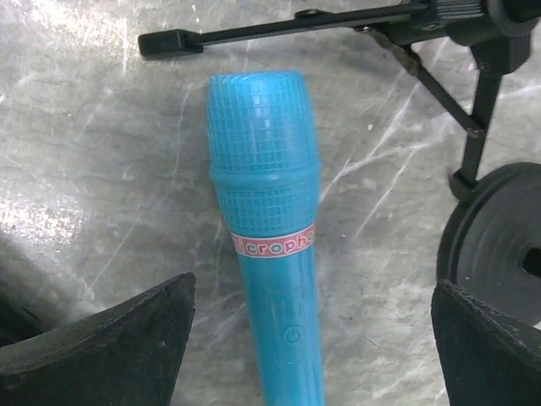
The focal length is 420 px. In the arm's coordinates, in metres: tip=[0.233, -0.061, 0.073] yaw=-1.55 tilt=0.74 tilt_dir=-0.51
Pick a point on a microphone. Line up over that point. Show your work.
Microphone: at (265, 164)
Spot straight below the gripper: (288, 261)
Offset right in the image: about -0.009 m
Offset up in the image: about 0.040 m
Image right, in the arm's axes = (cos(yaw), sin(yaw)) = (cos(-1.55), sin(-1.55)) = (0.021, -1.000)
Image up, in the arm's axes = (-sin(yaw), cos(yaw)) = (1.000, 0.021)
Move = offset right * image right + offset up * image up = -0.009 * (0.021, -1.000) + 0.040 * (1.000, 0.021) = (0.040, 0.010) m
New position = tip + move = (0.233, -0.061) + (0.040, 0.010) = (0.273, -0.051) m
Distance to move = sqrt(0.040^2 + 0.010^2) = 0.041 m
Lined up before moving (within 0.02 m)? 0.041 >= 0.02, so no
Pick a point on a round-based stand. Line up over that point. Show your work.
Round-based stand: at (525, 213)
Spot straight below the gripper: (288, 261)
Offset right in the image: about 0.154 m
Offset up in the image: about 0.004 m
Image right, in the arm's axes = (cos(yaw), sin(yaw)) = (cos(-1.55), sin(-1.55)) = (0.021, -1.000)
Image up, in the arm's axes = (-sin(yaw), cos(yaw)) = (1.000, 0.021)
Move = offset right * image right + offset up * image up = 0.154 * (0.021, -1.000) + 0.004 * (1.000, 0.021) = (0.007, -0.154) m
New position = tip + move = (0.233, -0.061) + (0.007, -0.154) = (0.240, -0.215) m
Distance to move = sqrt(0.007^2 + (-0.154)^2) = 0.154 m
Lined up before moving (within 0.02 m)? 0.154 >= 0.02, so no
